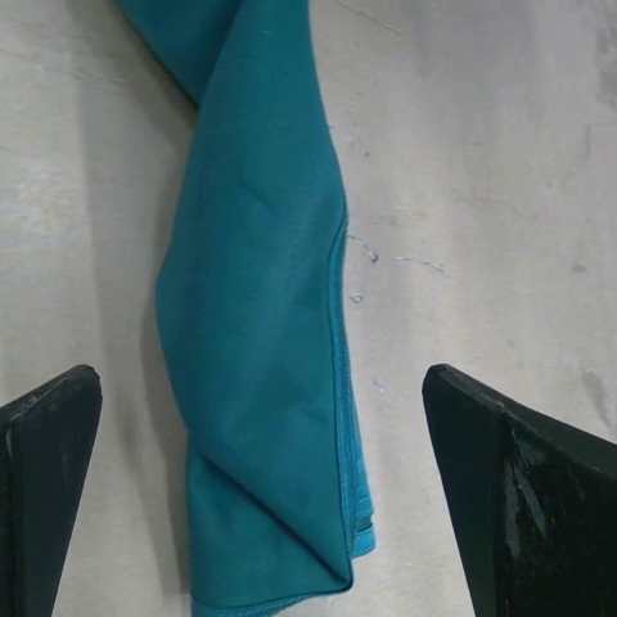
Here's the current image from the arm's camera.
Forward gap along the gripper's pointing direction between gripper tips and the cloth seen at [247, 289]?
A) 2.8 centimetres
B) 4.8 centimetres
A

left/right distance from the fingertips to the cloth
0.4 centimetres left.

